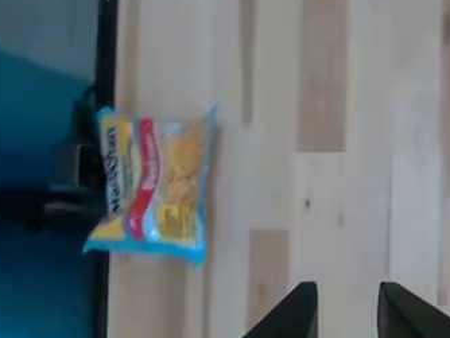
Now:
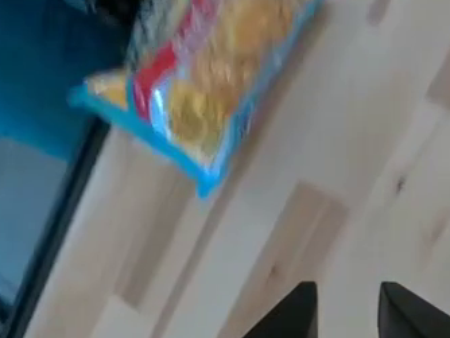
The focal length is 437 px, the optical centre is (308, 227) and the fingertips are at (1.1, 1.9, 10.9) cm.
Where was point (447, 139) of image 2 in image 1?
[320, 167]
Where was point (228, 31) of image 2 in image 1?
[173, 165]
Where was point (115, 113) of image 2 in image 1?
[116, 244]
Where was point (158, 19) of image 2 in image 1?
[123, 179]
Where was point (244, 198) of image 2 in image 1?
[222, 256]
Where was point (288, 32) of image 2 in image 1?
[205, 151]
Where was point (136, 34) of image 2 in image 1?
[108, 194]
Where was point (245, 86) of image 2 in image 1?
[196, 189]
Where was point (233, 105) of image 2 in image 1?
[194, 203]
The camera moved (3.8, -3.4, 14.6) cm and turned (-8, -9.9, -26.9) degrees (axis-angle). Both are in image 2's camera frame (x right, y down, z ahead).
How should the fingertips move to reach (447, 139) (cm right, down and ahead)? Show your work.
Match in image 1: (320, 167)
Lens distortion: small
With the camera's turn undone = (320, 167) rotated by (8, 9.9, 26.9) degrees = (438, 134)
Shift in x = 438 - 447 = -9 px, too small to triangulate
Depth ≈ 24.2 cm
Right of the camera = (x - centre x) · depth / focal length = (447 - 308) · 24.2 / 437 = 7.7 cm
Down from the camera = (y - centre y) · depth / focal length = (139 - 227) · 24.2 / 437 = -4.9 cm
Offset = (right, down, depth) - fingertips = (7.7, -4.9, 24.2) - (1.1, 1.9, 10.9) = (6.6, -6.8, 13.3) cm
Would the fingertips close on that exact spot? no
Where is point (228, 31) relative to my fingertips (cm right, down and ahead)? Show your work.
Match in image 1: (173, 165)
Lens distortion: small
With the camera's turn undone = (173, 165) rotated by (8, 9.9, 26.9) degrees = (303, 68)
Shift in x = 303 - 228 = 75 px
Pixels from centre = 303 - 308 = -5 px
Depth = (focal length · move right - pixels from centre · move ahead) / shift = (437 · 3.8 - (-5) · 14.6) / 75 = (1660.6 - (-73)) / 75 = 1733.6 / 75 = 23.1 cm
Right of the camera = (x - centre x) · depth / focal length = (228 - 308) · 23.1 / 437 = -4.2 cm
Down from the camera = (y - centre y) · depth / focal length = (31 - 227) · 23.1 / 437 = -10.4 cm
Offset = (right, down, depth) - fingertips = (-4.2, -10.4, 23.1) - (1.1, 1.9, 10.9) = (-5.3, -12.3, 12.2) cm
Would the fingertips close on that exact spot? no
